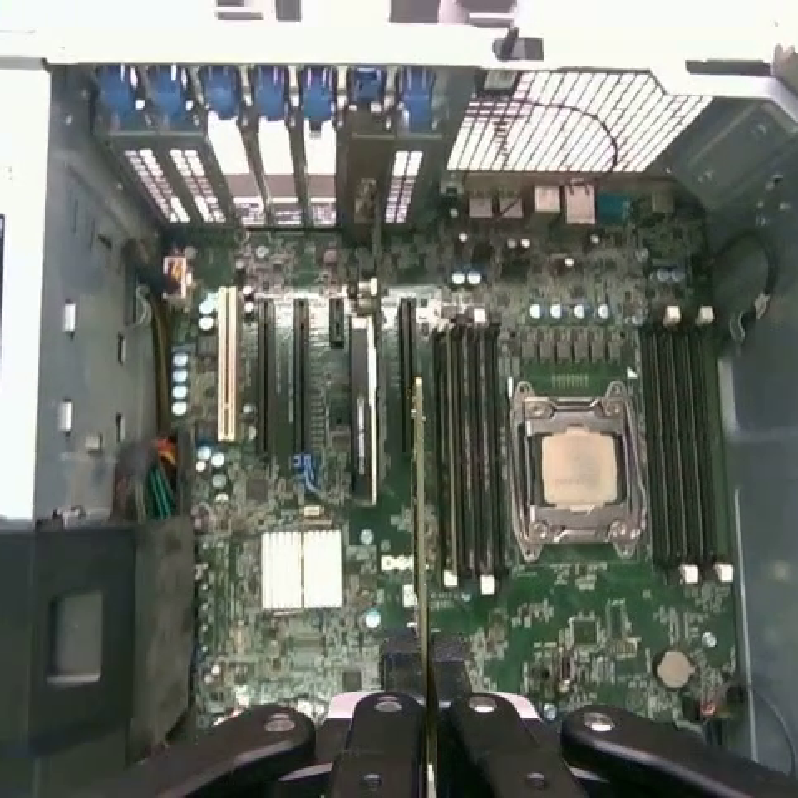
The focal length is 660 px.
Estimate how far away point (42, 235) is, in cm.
23.3
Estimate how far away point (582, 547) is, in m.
0.38
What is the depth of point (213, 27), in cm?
23.9
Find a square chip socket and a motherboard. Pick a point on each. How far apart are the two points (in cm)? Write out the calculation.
Square chip socket: at (577, 491), depth ≈ 37.4 cm
Motherboard: at (448, 424), depth ≈ 38.0 cm
Offset in the image plane ≈ 8.2 cm
Depth offset = 38.0 − 37.4 = 0.6 cm
Straight-line distance = √(offset in the image plane² + depth offset²) = √(8.2² + 0.6²) = 8.2 cm
